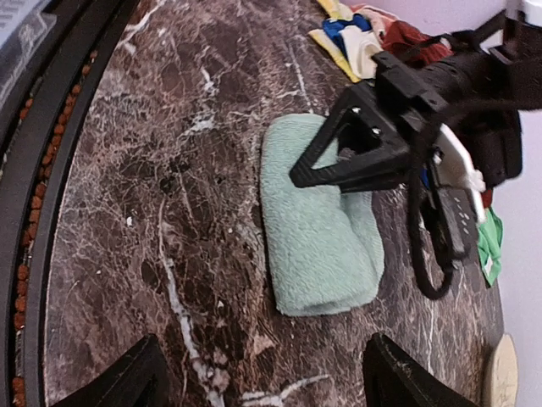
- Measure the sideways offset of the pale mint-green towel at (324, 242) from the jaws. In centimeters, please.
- 4 cm right
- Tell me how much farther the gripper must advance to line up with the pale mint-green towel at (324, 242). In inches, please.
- ~3 in
